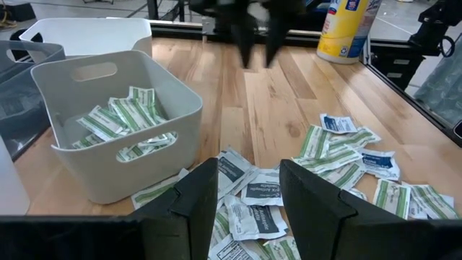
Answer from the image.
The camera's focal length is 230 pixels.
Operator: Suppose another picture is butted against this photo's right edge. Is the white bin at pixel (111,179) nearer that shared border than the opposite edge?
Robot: no
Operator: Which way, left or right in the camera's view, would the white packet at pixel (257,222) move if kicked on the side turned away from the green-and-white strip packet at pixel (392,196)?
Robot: right
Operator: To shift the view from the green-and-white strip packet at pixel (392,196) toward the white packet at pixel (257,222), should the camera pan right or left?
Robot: left
